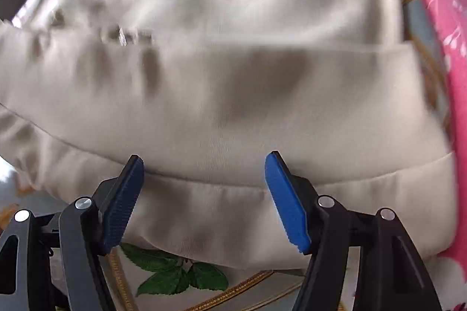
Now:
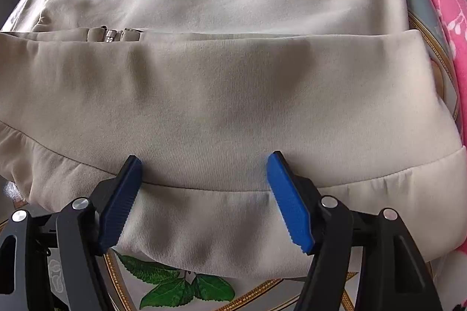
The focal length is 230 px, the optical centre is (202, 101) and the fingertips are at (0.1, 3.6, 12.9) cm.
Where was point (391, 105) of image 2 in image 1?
[383, 111]
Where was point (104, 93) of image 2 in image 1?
[114, 89]
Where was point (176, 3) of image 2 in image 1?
[185, 10]
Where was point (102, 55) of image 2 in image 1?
[114, 53]
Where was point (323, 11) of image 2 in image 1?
[322, 23]
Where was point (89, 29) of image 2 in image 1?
[101, 29]
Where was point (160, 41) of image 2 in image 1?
[169, 45]
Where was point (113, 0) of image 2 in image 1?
[125, 3]
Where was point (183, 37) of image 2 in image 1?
[191, 42]
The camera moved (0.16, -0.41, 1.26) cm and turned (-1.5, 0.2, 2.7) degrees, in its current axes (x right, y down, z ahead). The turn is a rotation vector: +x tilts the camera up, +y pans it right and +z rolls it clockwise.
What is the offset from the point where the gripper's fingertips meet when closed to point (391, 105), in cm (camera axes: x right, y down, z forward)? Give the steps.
Match in image 1: (383, 111)
Lens distortion: too large to triangulate
Estimated depth ≈ 10.3 cm
Right of the camera ≈ 11.4 cm
Down from the camera ≈ 0.2 cm
From the fingertips = (right, down, depth) - fingertips = (11.4, 0.2, 10.3) - (0.1, 3.6, 12.9) = (11.3, -3.4, -2.6) cm
Between the fingers? no
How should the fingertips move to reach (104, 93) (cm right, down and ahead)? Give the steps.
Match in image 1: (114, 89)
Lens distortion: small
Without the rotation = (114, 89) rotated by (1.5, -0.2, -2.7) degrees = (112, 87)
Shift in x = 112 - 104 = 8 px, too small to triangulate
Estimated depth ≈ 13.6 cm
Right of the camera ≈ -6.2 cm
Down from the camera ≈ -0.5 cm
From the fingertips = (right, down, depth) - fingertips = (-6.2, -0.5, 13.6) - (0.1, 3.6, 12.9) = (-6.3, -4.1, 0.7) cm
Between the fingers? no
